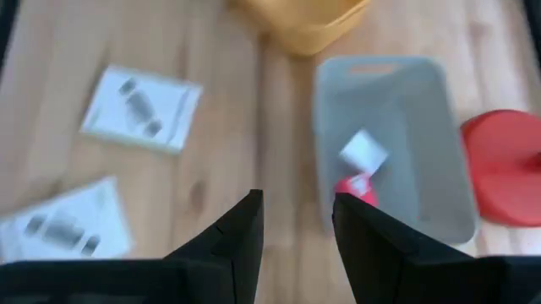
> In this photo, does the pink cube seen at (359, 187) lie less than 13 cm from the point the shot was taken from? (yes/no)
No
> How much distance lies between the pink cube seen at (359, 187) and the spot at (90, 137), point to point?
31.6 cm
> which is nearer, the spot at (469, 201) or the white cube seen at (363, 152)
The spot at (469, 201)
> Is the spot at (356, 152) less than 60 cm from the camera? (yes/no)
Yes
